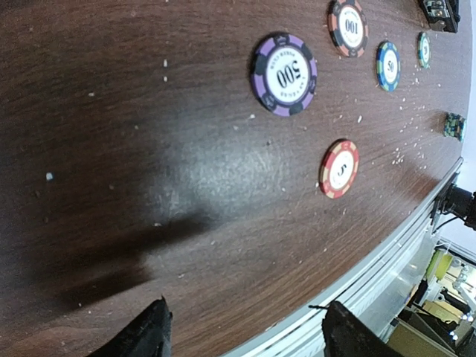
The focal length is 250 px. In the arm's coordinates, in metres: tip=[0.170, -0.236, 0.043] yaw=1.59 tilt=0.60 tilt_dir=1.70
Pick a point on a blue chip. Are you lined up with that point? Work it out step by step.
Blue chip: at (389, 66)
Where the gripper would land, going straight down: (204, 266)
Error right in the image ≈ 0.153 m
Error up in the image ≈ 0.114 m
Image right, in the arm's axes = (cos(yaw), sin(yaw)) = (cos(1.59), sin(1.59)) = (-0.019, 1.000)
Image up, in the arm's axes = (-sin(yaw), cos(yaw)) = (-1.000, -0.019)
Move = error right * image right + error up * image up = 0.153 * (-0.019, 1.000) + 0.114 * (-1.000, -0.019) = (-0.117, 0.151) m
Target = tip + move = (0.170, -0.236) + (-0.117, 0.151) = (0.053, -0.085) m
Length of the move = sqrt((-0.117)^2 + 0.151^2) = 0.191 m
Lined up (within 0.02 m)? 0.191 >= 0.02, so no
